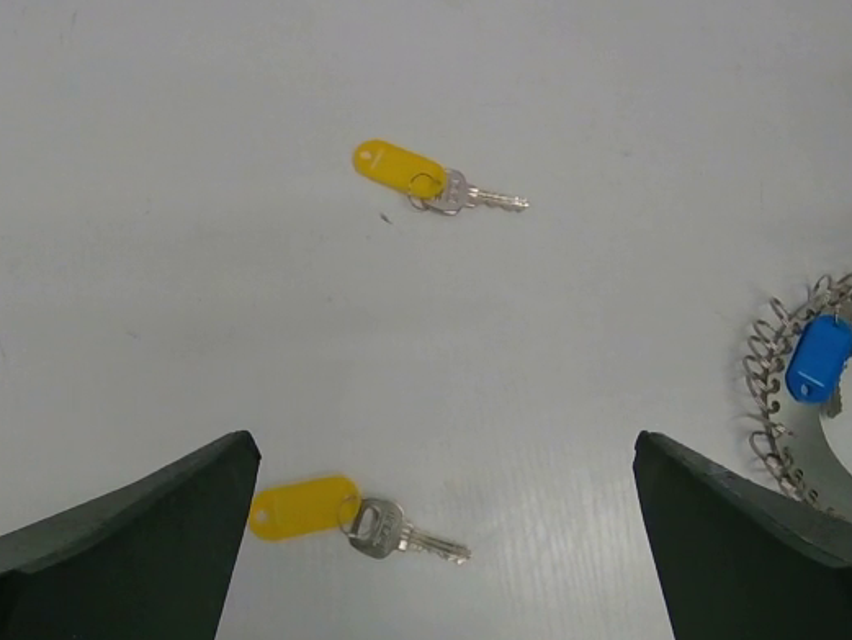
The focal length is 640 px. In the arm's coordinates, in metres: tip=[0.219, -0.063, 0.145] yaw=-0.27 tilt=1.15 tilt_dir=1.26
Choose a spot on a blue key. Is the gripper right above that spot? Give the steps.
Blue key: at (826, 344)
Where the gripper would land: (421, 490)
Offset right in the picture ~ 0.201 m
Offset up in the picture ~ 0.071 m
Picture right, in the arm's axes = (cos(yaw), sin(yaw)) = (cos(-0.27), sin(-0.27)) = (0.964, -0.267)
Picture up, in the arm's axes = (-sin(yaw), cos(yaw)) = (0.267, 0.964)
Move = offset right * picture right + offset up * picture up = 0.201 * (0.964, -0.267) + 0.071 * (0.267, 0.964) = (0.213, 0.015) m
Target = tip + move = (0.219, -0.063) + (0.213, 0.015) = (0.432, -0.048) m
Length of the move = sqrt(0.213**2 + 0.015**2) = 0.214 m
Lined up (within 0.02 m)? 0.214 >= 0.02, so no
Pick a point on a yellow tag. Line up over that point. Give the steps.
Yellow tag: at (318, 506)
Where the gripper would land: (421, 490)
Offset right in the picture ~ -0.045 m
Offset up in the picture ~ -0.007 m
Picture right, in the arm's axes = (cos(yaw), sin(yaw)) = (cos(-0.27), sin(-0.27)) = (0.964, -0.267)
Picture up, in the arm's axes = (-sin(yaw), cos(yaw)) = (0.267, 0.964)
Move = offset right * picture right + offset up * picture up = -0.045 * (0.964, -0.267) + (-0.007) * (0.267, 0.964) = (-0.045, 0.005) m
Target = tip + move = (0.219, -0.063) + (-0.045, 0.005) = (0.174, -0.058) m
Length of the move = sqrt((-0.045)**2 + 0.005**2) = 0.045 m
Lined up before the move (within 0.02 m)? 0.045 >= 0.02, so no
